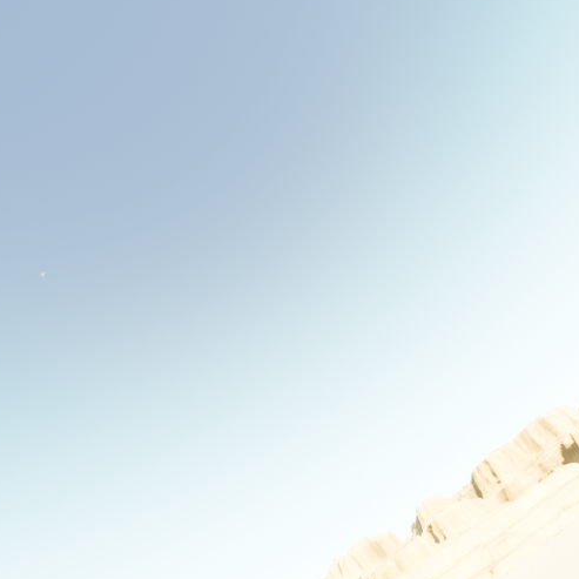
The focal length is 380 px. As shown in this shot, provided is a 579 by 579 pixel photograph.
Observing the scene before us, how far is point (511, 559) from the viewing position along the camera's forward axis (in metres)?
63.7

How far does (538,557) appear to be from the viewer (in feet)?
184

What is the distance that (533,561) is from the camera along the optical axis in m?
54.6

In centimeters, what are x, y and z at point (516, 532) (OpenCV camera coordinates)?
(4262, 4605, 6998)

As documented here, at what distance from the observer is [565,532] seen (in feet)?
196

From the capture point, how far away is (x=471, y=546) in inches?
2835

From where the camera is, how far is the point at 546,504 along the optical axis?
75.2m

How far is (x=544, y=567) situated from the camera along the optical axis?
4367 centimetres

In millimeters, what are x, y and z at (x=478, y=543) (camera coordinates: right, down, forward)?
(36701, 49605, 72059)

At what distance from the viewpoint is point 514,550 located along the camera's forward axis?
214 ft

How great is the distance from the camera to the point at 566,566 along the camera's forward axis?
35.3m

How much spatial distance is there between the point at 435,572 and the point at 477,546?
9548 millimetres

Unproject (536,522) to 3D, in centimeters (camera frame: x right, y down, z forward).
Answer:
(4753, 4515, 7186)
